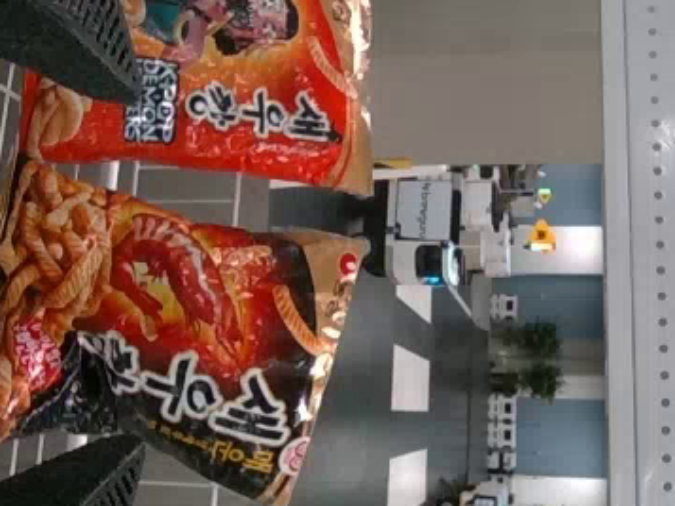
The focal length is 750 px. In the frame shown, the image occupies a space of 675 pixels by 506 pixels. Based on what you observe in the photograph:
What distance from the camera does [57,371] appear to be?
1.421ft

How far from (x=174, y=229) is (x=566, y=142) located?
1.81 m

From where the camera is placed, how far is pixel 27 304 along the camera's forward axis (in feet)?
1.40

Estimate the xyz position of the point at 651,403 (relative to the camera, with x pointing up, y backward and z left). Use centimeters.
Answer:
(-8.9, -42.0, -18.5)

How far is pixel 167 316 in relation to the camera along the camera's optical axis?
429 mm

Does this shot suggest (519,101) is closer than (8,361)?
No

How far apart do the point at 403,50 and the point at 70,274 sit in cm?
134.8

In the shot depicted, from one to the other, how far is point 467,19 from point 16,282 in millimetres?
1385

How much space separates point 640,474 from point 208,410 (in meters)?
0.25

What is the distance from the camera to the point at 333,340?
45.6 cm

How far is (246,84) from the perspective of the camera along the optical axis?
0.48 m

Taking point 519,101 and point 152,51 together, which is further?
point 519,101

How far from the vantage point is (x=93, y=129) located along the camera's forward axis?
461mm

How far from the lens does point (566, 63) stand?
163.0cm

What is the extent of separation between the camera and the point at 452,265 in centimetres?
444.5

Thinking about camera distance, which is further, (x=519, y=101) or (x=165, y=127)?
(x=519, y=101)

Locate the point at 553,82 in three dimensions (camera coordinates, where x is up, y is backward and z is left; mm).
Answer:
(408, -1728, -511)

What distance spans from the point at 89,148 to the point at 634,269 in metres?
0.34

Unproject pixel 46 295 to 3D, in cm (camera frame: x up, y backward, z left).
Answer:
(-2.4, -42.9, 15.8)

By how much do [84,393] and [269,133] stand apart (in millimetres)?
192

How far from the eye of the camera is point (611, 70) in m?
0.47
